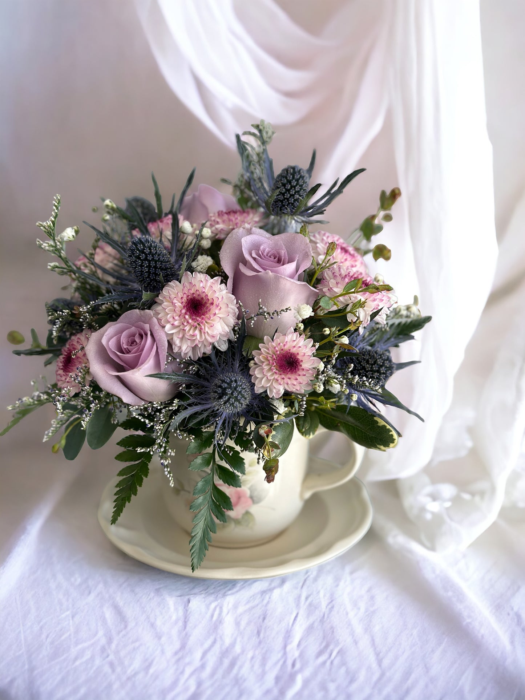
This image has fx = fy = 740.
Q1. the floral arrangement at (x=219, y=331) further than 20 centimetres from cam
A1. Yes

Q2. Compared with the blue thistle flower at (x=222, y=393), is the white saucer at (x=259, y=561) closer to the camera?
A2. No

Q3. Verify: point (x=287, y=147) has smaller depth from the camera than the leatherleaf fern leaf at (x=208, y=503).
A3. No

Q4. Estimate how far from the lens the white ceramic teacup at (x=261, y=495) is.
A4. 44.5 centimetres

Q5. distance from the white saucer at (x=259, y=561) to point (x=81, y=395)?
A5. 15.2 centimetres

